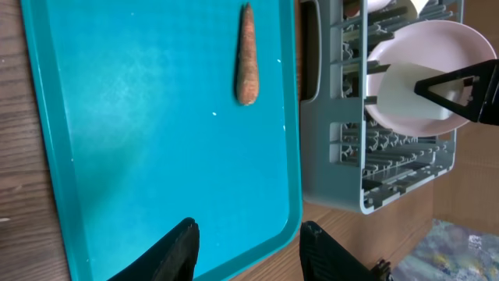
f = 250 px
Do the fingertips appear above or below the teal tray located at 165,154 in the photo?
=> below
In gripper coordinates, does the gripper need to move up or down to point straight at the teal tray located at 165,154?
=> down
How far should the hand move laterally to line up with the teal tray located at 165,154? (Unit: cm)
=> left: 9.1
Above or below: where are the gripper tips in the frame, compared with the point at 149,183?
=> below
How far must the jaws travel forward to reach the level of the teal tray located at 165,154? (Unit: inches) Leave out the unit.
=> 6.6
